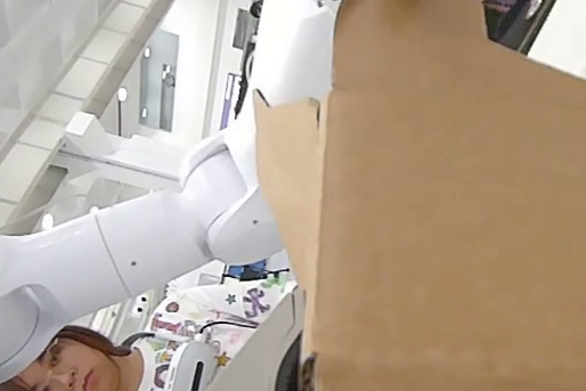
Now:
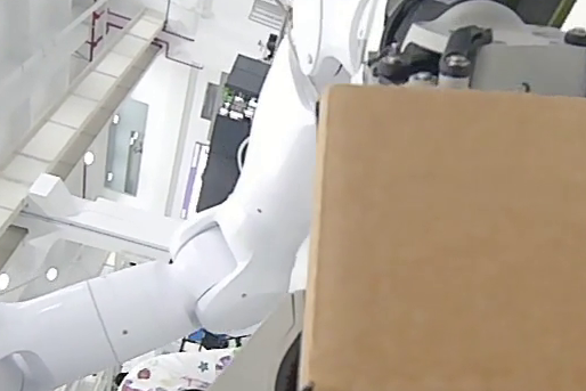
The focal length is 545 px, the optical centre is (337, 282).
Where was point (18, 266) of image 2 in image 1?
[61, 206]
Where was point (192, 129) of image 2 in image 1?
[224, 59]
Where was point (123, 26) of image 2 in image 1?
out of view
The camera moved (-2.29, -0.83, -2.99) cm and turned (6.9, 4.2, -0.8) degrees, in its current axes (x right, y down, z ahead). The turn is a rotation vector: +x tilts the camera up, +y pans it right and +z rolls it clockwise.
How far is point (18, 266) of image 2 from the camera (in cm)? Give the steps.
Match in image 1: (61, 206)
Lens distortion: small
Corrected for the turn = (61, 206) rotated by (-6.9, -4.2, 0.8) degrees = (13, 266)
Parallax in x = 13 − 18 = -5 px, too small to triangulate
Depth by eye ≈ 525.8 cm
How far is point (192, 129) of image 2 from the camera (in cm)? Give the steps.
Match in image 1: (224, 59)
Lens distortion: small
Corrected for the turn = (224, 59) rotated by (-6.9, -4.2, 0.8) degrees = (190, 127)
Parallax in x = 190 − 192 = -2 px, too small to triangulate
Depth by eye ≈ 610.9 cm
